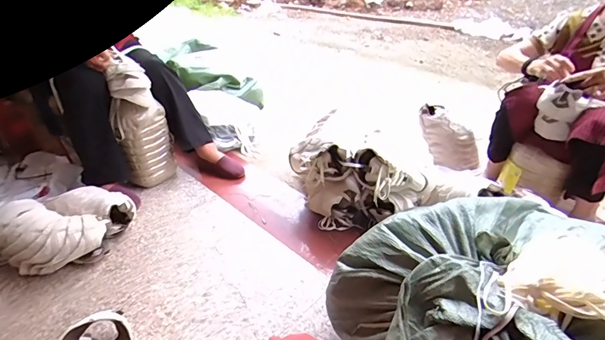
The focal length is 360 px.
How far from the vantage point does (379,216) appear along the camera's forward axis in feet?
3.743

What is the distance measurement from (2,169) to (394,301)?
5.321 ft

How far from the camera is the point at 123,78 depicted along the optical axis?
1178 millimetres

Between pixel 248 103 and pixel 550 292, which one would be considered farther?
pixel 248 103

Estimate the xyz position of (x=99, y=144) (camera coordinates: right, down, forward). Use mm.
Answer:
(-715, -88, 1279)

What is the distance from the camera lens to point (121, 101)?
1201 millimetres

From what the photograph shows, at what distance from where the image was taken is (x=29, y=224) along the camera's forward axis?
998 millimetres

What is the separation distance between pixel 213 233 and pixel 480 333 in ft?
2.707

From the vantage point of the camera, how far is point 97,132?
1.260 metres

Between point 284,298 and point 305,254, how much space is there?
0.169 metres

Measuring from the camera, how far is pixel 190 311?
93.3 cm

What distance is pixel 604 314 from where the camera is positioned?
1.752ft

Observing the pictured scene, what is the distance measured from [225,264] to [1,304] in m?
0.583

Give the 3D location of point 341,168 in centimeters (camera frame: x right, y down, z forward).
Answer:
(11.7, -0.6, 109.1)

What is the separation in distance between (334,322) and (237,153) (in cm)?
97.5

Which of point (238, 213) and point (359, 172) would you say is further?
point (238, 213)

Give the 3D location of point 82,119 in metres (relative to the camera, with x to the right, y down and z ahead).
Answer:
(-0.755, -0.173, 1.243)

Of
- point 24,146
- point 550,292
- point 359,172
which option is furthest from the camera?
point 24,146

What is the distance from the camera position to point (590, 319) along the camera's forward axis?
548 mm

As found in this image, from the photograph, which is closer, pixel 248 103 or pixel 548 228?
pixel 548 228

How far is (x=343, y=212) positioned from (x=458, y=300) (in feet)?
1.794

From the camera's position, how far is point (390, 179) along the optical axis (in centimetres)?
104.9

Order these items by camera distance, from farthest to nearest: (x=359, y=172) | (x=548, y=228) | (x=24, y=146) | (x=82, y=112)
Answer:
(x=24, y=146) > (x=82, y=112) > (x=359, y=172) > (x=548, y=228)
